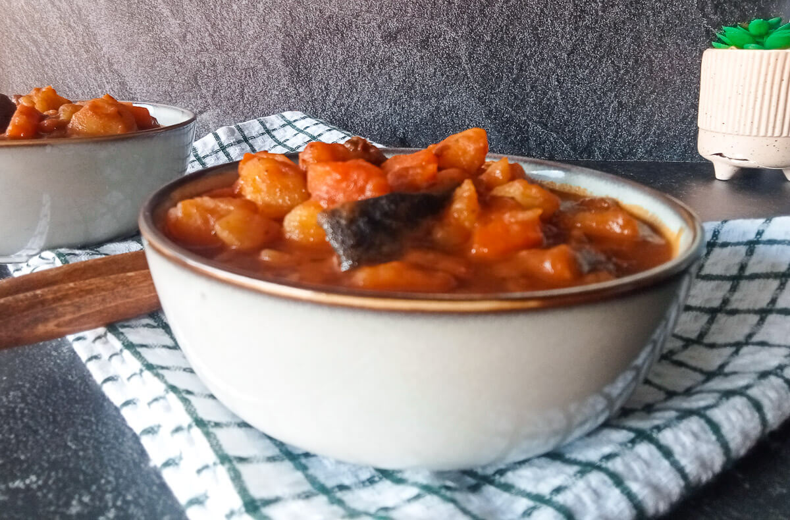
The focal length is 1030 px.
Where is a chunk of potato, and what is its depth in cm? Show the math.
Pixel: (401, 278)
Edge pixels: (351, 275), (457, 282)
Apparent size = √((457 - 351)² + (282 - 275)²) = 106 px
True size ≈ 3.1 cm
Distance = focal length · true size / apparent size = 1030 · 3.1 / 106 = 30.1 cm
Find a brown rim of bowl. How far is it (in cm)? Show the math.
Pixel: (422, 298)
Edge pixels: (146, 247), (687, 266)
Apparent size = √((687 - 146)² + (266 - 247)²) = 541 px
True size ≈ 14.3 cm
Distance = focal length · true size / apparent size = 1030 · 14.3 / 541 = 27.2 cm
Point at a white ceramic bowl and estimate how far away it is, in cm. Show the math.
Pixel: (424, 345)
Edge pixels: (183, 349), (661, 345)
Apparent size = √((661 - 183)² + (349 - 345)²) = 478 px
True size ≈ 13.2 cm
Distance = focal length · true size / apparent size = 1030 · 13.2 / 478 = 28.4 cm
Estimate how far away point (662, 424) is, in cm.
33.4
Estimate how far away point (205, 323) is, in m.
0.296
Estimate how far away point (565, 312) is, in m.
0.271
